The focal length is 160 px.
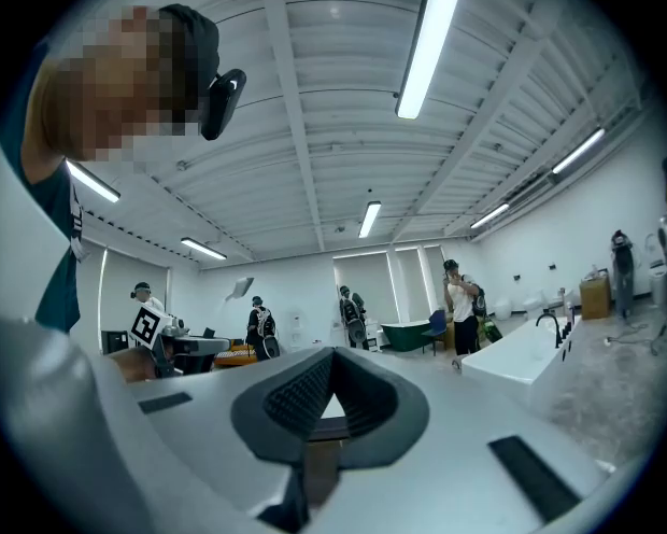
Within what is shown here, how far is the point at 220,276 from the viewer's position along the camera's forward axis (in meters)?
4.118

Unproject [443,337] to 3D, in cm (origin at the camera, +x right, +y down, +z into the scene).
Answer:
(220.5, 141.3, 274.7)

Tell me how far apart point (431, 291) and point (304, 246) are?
11.942 ft

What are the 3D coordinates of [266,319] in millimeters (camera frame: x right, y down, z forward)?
(-1243, 963, 2819)

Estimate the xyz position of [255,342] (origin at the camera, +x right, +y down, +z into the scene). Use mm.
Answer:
(-1465, 1421, 2736)

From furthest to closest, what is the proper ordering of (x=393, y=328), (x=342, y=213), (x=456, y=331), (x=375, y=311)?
(x=375, y=311)
(x=393, y=328)
(x=342, y=213)
(x=456, y=331)

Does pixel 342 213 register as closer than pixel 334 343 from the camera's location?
Yes

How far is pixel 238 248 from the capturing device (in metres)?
3.343

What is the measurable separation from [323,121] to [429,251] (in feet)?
14.766

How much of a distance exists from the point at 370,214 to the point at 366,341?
2440 millimetres

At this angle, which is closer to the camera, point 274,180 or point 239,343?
point 274,180

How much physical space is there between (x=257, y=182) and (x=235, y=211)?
766mm

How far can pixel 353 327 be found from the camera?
3001 millimetres

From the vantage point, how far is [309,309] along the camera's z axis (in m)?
3.924

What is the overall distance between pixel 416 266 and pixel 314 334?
10.933 ft

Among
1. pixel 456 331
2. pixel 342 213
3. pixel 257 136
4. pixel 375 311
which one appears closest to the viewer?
pixel 257 136

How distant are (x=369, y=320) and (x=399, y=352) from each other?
0.982 meters

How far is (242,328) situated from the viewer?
378.4 centimetres

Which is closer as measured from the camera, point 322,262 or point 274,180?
point 274,180

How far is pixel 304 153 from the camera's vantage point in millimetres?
1364

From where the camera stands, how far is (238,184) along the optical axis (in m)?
1.769

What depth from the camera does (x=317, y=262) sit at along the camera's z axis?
4248 mm

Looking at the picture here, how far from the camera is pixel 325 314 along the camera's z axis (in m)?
3.890
